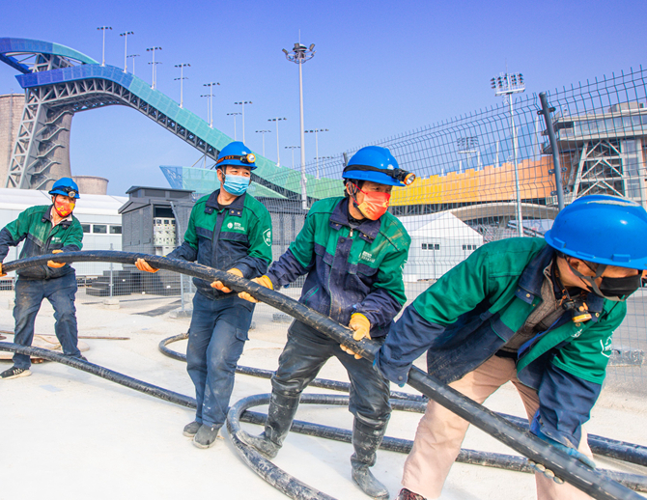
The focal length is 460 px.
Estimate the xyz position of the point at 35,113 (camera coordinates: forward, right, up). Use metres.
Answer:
(36.50, -21.91, 10.37)

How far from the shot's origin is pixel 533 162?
4821 mm

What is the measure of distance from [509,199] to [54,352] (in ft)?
16.8

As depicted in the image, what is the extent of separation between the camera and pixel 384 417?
247 cm

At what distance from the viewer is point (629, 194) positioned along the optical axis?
4.42 meters

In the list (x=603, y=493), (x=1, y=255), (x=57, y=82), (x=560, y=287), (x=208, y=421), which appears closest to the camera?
(x=603, y=493)

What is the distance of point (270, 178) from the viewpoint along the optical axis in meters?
9.73

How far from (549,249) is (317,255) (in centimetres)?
126

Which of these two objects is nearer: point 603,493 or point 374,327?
point 603,493

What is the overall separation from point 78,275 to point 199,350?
17561mm

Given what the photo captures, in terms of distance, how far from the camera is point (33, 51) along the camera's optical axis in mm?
36725

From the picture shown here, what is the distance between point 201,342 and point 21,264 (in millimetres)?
1993

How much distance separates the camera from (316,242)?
8.61 feet

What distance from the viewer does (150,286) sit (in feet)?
52.1

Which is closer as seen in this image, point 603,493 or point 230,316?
point 603,493

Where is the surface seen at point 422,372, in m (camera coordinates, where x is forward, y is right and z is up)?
(1.94, 0.42, -0.52)

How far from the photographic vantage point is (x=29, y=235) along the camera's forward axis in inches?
187

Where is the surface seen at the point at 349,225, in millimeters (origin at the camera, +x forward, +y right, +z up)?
(2506, 140, 132)

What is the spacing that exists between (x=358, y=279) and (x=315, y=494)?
3.59 ft

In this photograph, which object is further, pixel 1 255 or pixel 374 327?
pixel 1 255

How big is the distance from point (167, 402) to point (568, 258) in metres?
3.44

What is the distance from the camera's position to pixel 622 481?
2.34 m

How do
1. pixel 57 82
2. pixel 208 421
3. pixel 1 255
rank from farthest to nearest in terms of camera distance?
1. pixel 57 82
2. pixel 1 255
3. pixel 208 421
